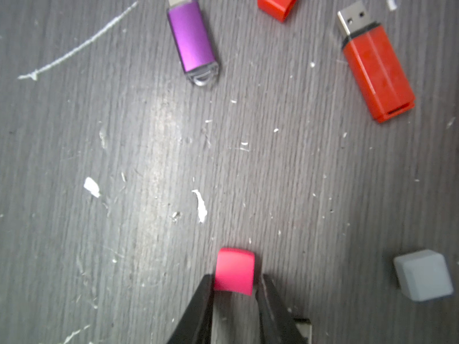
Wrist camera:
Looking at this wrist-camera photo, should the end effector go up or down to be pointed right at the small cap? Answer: Up
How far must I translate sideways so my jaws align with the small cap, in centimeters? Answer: Left: 0.3 centimeters
